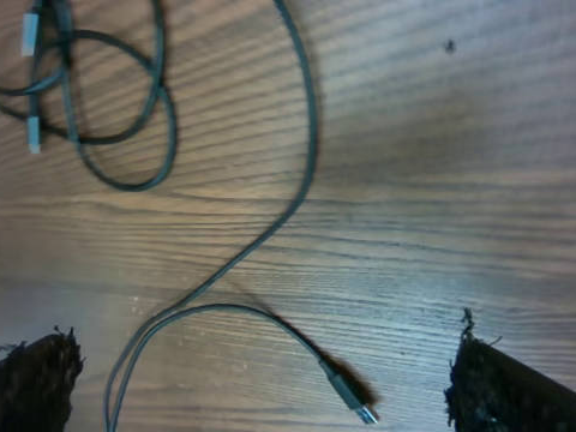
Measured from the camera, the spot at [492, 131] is 19 centimetres away.
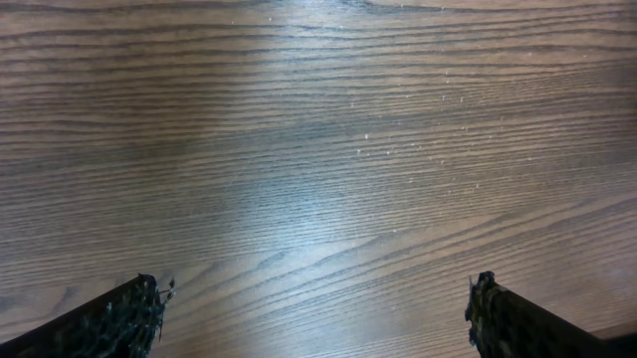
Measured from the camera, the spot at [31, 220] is 19 centimetres away.
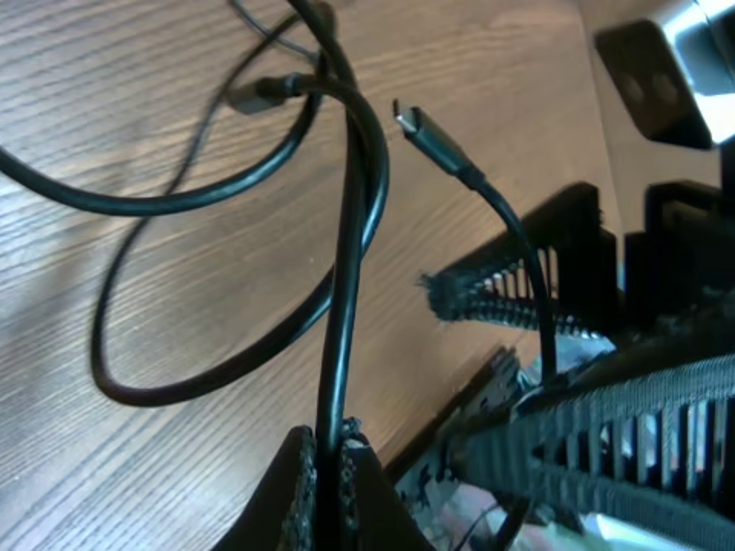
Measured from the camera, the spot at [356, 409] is 47 centimetres away.
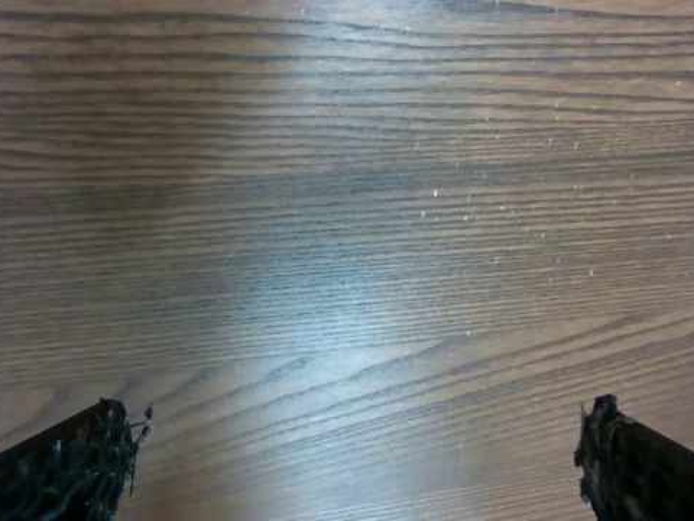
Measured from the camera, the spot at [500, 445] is 28 centimetres away.
